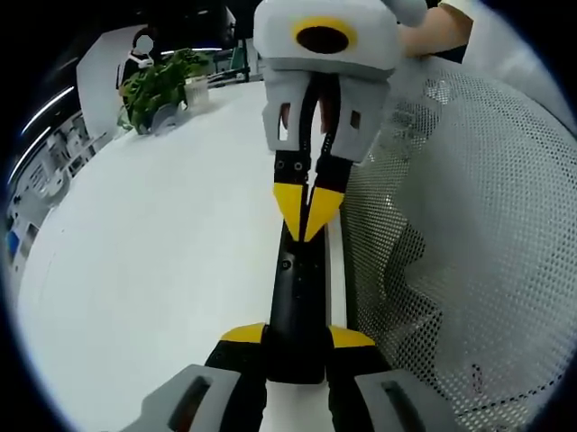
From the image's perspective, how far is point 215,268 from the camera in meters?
0.157

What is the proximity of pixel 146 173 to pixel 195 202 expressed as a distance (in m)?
0.182

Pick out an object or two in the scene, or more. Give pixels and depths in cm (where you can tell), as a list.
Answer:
- potted green plant (160,83)
- long black remote control (297,292): 13.4 cm
- white table (153,261): 15.6 cm

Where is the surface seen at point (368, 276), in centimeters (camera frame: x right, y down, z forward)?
(6.2, 4.1, 15.7)

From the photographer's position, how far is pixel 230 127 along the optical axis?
0.369m

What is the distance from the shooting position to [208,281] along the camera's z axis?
0.149 m

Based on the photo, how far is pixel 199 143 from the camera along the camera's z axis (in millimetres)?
319

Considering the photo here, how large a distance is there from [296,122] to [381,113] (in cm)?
5.7

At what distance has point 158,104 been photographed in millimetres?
367

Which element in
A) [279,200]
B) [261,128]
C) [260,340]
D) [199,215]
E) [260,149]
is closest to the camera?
[260,340]

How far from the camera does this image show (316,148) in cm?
29.5

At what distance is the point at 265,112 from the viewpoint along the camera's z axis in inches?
4.27

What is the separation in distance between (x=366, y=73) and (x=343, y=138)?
0.048 metres

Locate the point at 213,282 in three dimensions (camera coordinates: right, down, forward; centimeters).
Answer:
(-7.3, 4.5, 14.9)

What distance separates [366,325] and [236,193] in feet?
0.642

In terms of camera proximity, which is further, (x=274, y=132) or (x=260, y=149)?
(x=260, y=149)

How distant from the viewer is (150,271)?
14.9 centimetres
